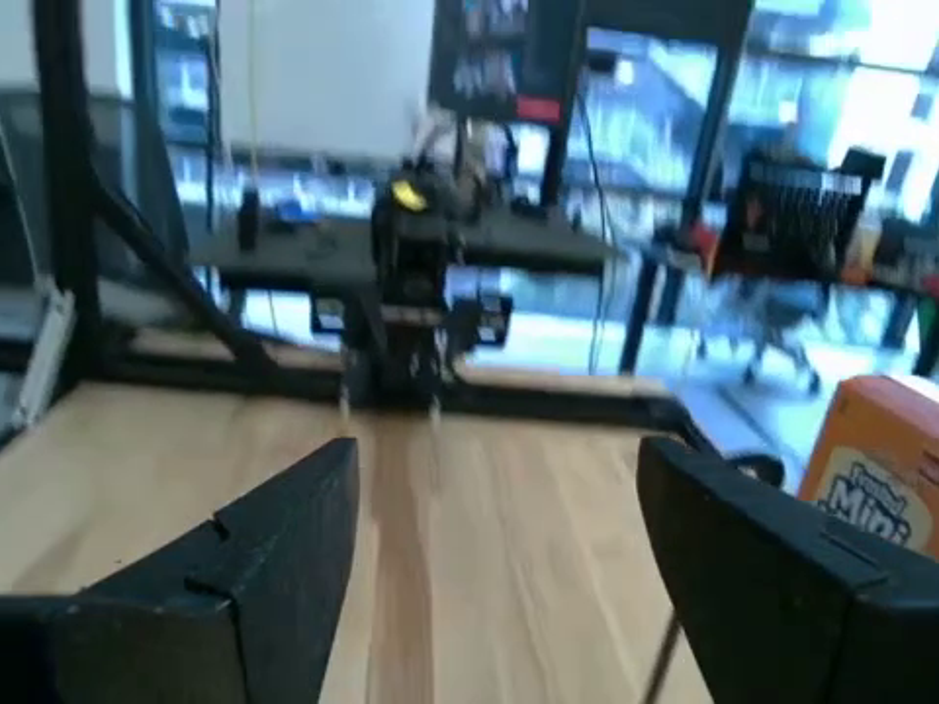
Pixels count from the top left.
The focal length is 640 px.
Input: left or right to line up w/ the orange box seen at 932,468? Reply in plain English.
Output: In this image, the orange box seen at 932,468 sits on the gripper's right.
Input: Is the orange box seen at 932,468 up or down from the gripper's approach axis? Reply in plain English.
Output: In the end effector's frame, the vertical direction toward the orange box seen at 932,468 is down.
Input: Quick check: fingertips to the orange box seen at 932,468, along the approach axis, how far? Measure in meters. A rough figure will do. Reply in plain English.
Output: Moving straight along its axis, the tool tip reaches the level of the orange box seen at 932,468 after 0.08 m.
